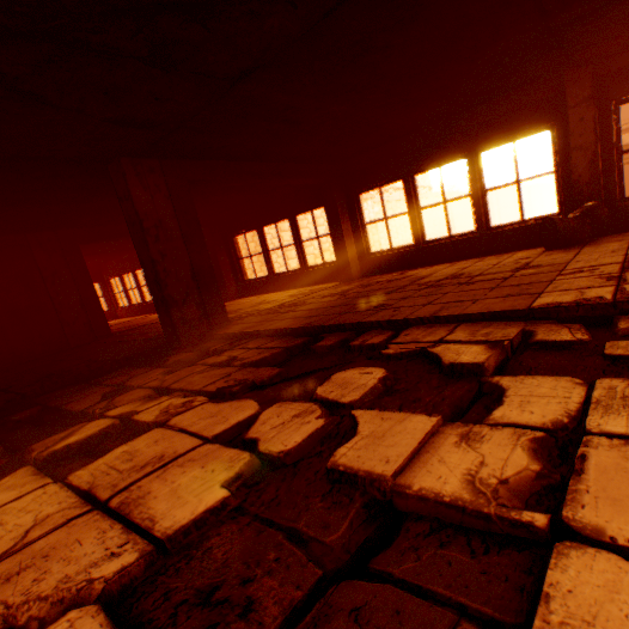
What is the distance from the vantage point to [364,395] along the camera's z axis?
7.25ft

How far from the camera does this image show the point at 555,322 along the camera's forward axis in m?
2.72

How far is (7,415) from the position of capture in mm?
4591

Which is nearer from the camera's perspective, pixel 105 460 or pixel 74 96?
pixel 105 460

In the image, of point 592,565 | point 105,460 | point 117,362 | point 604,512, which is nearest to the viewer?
point 592,565

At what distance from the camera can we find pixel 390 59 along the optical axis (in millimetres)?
4378

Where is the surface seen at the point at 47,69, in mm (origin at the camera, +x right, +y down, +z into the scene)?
(-2089, -1910, 3315)

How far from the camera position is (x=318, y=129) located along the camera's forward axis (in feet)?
20.5

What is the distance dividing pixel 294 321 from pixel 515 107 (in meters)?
5.35

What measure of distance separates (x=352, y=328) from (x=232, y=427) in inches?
85.3

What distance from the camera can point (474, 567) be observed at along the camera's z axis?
3.26ft

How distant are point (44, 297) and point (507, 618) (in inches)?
416

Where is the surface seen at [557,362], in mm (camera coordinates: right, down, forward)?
(1439, 290, 2143)

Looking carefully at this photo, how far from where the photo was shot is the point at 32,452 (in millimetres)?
2635

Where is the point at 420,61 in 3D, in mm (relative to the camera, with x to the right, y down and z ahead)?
(1258, -2935, 4598)

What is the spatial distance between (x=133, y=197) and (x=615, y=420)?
19.7ft

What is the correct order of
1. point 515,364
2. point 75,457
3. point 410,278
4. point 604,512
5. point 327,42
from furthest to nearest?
point 410,278 > point 327,42 > point 75,457 > point 515,364 > point 604,512

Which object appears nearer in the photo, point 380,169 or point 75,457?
point 75,457

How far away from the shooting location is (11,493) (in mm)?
2002

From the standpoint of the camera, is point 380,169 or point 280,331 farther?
point 380,169

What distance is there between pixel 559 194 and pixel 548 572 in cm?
733

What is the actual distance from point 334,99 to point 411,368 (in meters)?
4.11

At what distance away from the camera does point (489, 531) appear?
43.5 inches
